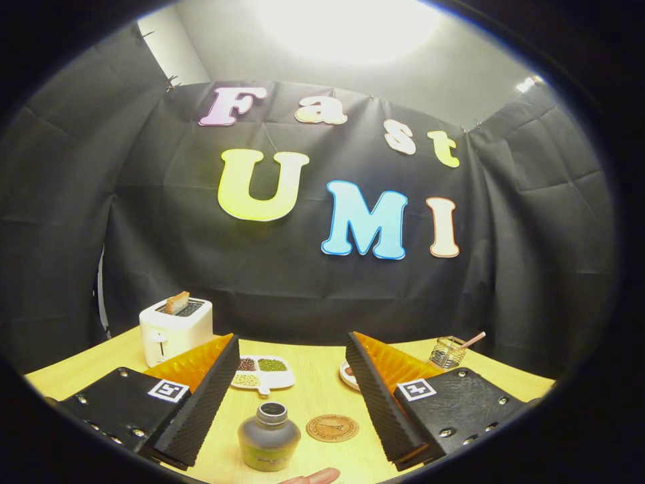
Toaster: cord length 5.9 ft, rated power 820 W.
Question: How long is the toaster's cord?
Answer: 5.9 ft

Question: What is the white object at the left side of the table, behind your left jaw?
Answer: It is a white toaster with what looks like bread sticking out of the top.

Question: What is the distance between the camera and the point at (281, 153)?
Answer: 73.4 centimetres.

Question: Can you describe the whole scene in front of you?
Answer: I see a light wooden table with a white toaster, a white divided dish of food, a dark bottle, a round brown coaster and a small basket-like holder on it. Behind it hangs a black cloth with colourful letters spelling 'Fast UMI'. My two gripper jaws reach in from the left and right.

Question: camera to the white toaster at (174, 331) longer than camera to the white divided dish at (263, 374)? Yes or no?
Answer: No.

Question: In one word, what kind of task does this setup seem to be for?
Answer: Manipulation

